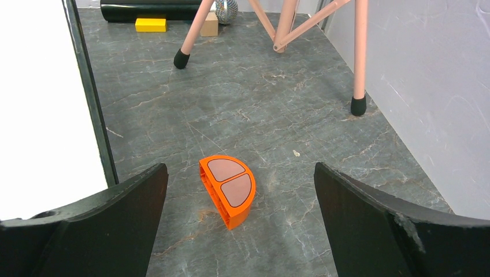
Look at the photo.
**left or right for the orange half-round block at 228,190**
left

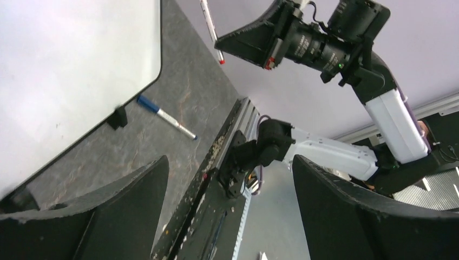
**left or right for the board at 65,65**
left

